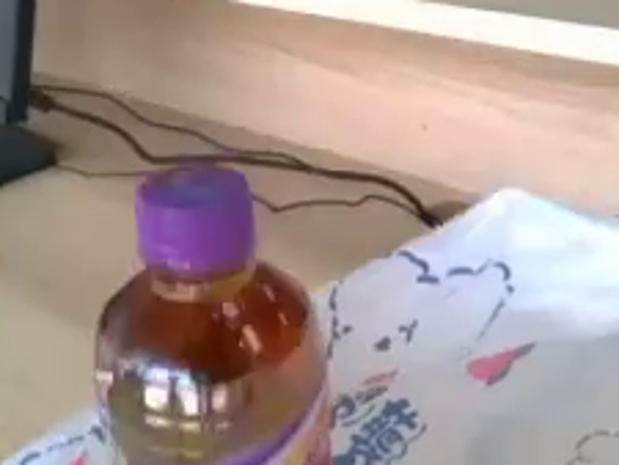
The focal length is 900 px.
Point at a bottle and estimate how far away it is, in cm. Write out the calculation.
Position in the image: (207, 337)
Endpoints: (106, 424), (329, 419)
Size in the image = sqrt((329 - 106)**2 + (424 - 419)**2) = 223 px
Actual size ~ 6.1 cm
Depth = focal length * actual size / size in the image = 900 * 6.1 / 223 = 24.6 cm
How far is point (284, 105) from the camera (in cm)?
69.3
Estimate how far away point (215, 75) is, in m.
0.726
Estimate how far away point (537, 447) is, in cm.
36.4
